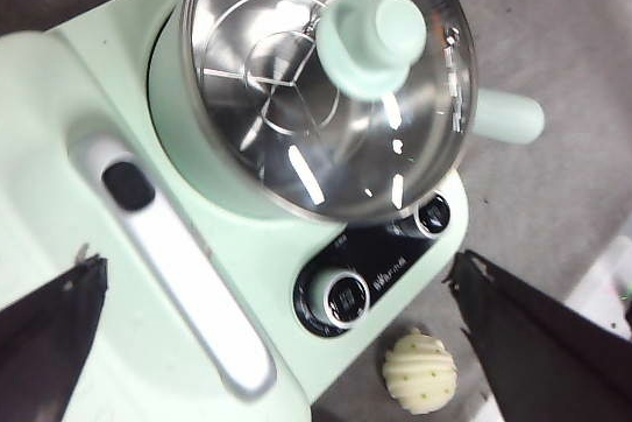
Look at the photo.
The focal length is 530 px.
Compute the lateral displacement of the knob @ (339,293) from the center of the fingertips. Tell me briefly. 3.2 centimeters right.
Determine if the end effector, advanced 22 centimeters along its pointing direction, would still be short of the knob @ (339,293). no
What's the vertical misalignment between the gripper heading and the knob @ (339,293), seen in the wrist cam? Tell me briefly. Offset is 12.1 centimeters down.
